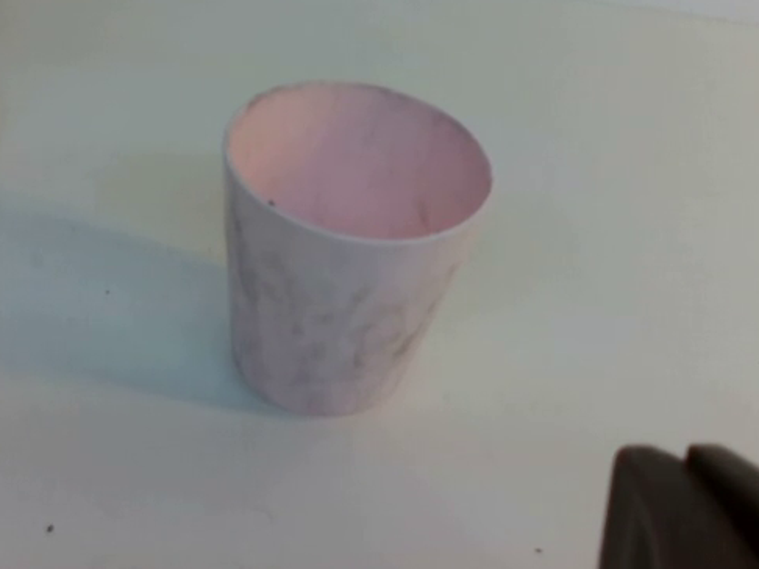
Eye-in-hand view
The estimated width of the pink speckled cup is 0.068 m.
Measured end to end, the pink speckled cup is approximately 0.106 m.
